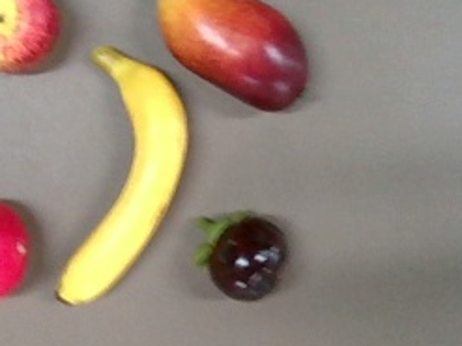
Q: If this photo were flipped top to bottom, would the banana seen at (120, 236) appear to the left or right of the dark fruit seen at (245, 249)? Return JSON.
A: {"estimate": "left"}
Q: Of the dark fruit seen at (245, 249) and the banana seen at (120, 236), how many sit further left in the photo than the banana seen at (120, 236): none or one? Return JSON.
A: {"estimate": "none"}
